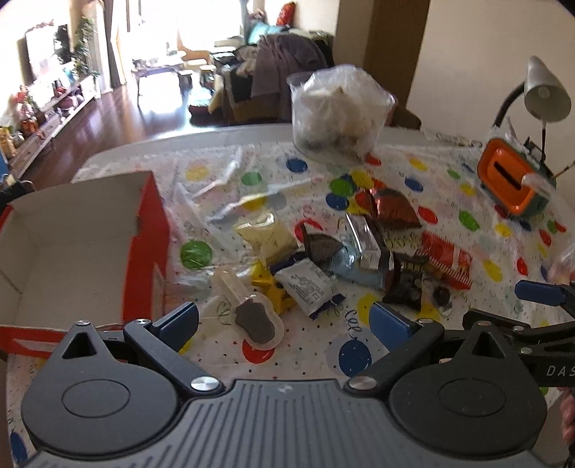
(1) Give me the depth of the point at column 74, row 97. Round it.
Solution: 232 cm.
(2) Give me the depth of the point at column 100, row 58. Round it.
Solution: 276 cm.
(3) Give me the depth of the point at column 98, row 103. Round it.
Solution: 296 cm.
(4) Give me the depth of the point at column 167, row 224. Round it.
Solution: 37 cm.
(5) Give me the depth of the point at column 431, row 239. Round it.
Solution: 37 cm.
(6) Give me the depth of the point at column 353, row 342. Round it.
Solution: 29 cm.
